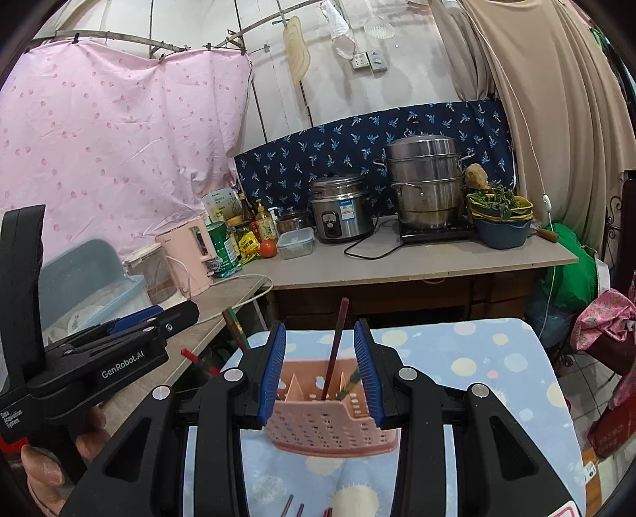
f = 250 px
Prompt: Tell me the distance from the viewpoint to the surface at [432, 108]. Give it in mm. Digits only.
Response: 868

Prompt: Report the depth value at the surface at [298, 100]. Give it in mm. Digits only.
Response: 1106

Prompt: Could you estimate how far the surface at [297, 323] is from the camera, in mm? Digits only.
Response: 970

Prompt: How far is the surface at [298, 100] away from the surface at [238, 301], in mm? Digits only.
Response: 1094

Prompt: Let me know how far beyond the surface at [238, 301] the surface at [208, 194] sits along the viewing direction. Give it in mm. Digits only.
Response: 450

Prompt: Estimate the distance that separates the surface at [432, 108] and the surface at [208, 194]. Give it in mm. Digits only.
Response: 1150

